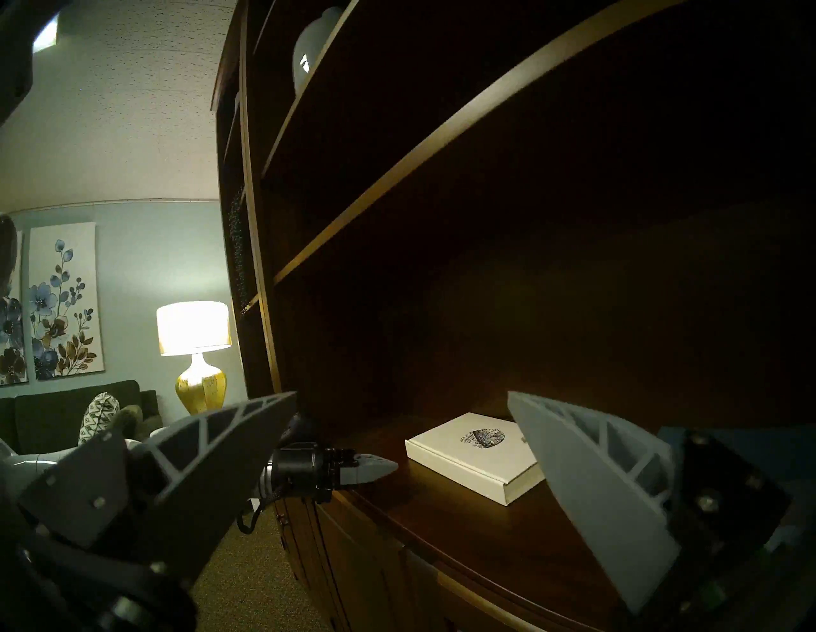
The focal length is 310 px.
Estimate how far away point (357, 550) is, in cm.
44.6
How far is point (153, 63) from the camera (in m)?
1.17
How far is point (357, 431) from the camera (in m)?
0.77
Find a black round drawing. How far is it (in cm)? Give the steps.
Location: (488, 437)
Endpoints: (460, 439), (504, 437)
Apparent size = sqrt((504 - 460)**2 + (439 - 437)**2) = 44 px
Actual size ~ 7.3 cm
Distance = focal length * actual size / apparent size = 310 * 7.3 / 44 = 51.4 cm
